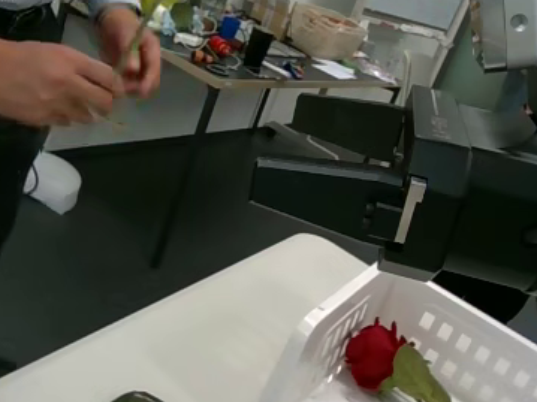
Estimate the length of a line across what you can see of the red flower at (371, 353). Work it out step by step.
Physical span ≈ 6.8 cm
Endpoints: (358, 384), (383, 328)
Span in the image = √((383 − 358)² + (384 − 328)²) = 61 px
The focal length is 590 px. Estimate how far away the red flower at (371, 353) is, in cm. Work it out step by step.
Depth = focal length × physical span ÷ span in the image = 590 × 6.8 ÷ 61 = 65.8 cm
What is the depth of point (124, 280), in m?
1.92
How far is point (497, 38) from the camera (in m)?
0.25
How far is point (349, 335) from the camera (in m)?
0.68
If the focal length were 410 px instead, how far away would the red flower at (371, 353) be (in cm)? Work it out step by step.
Depth = focal length × physical span ÷ span in the image = 410 × 6.8 ÷ 61 = 45.7 cm
